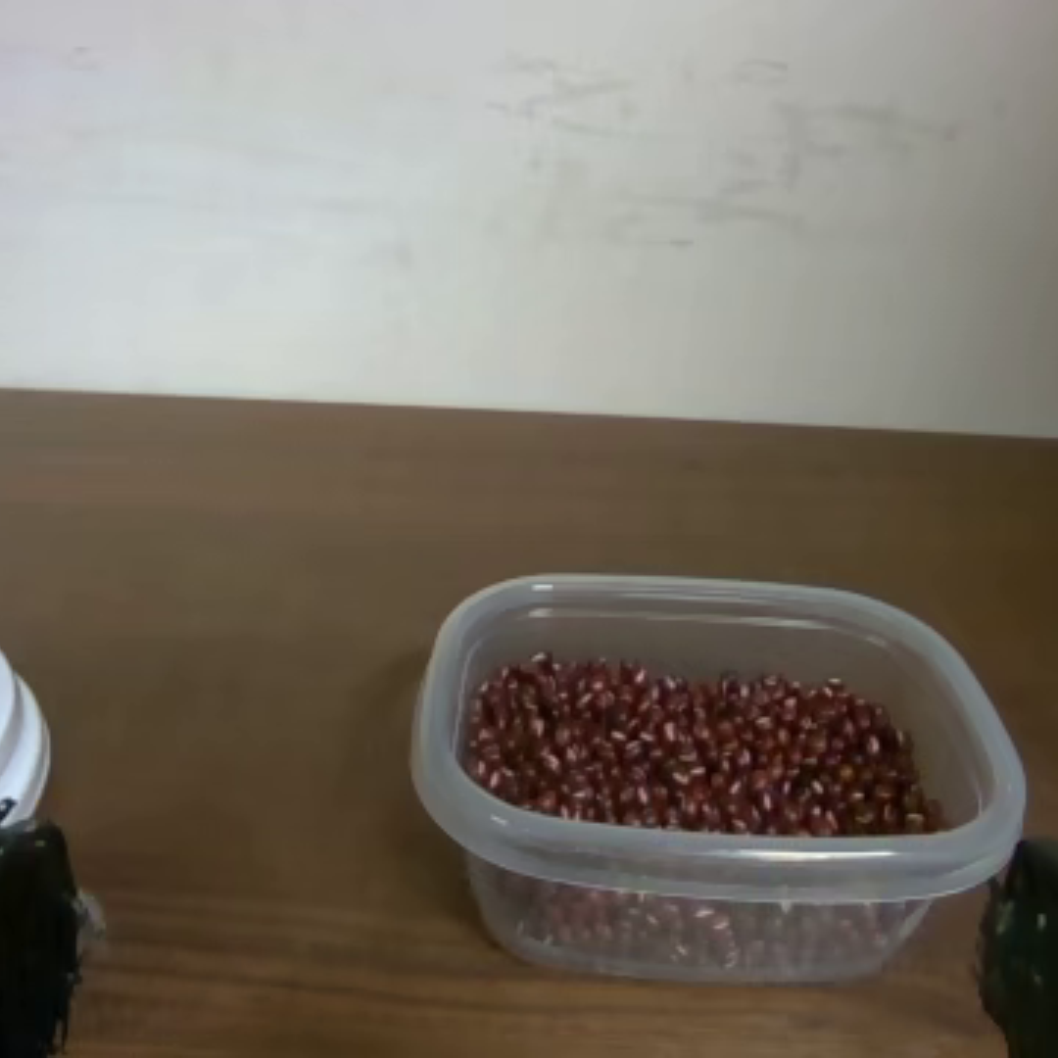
Side to side, the width of the bowl at pixel (601, 897) is about 156 millimeters.
The bowl at pixel (601, 897) lies at roughly 241 millimeters from the camera.
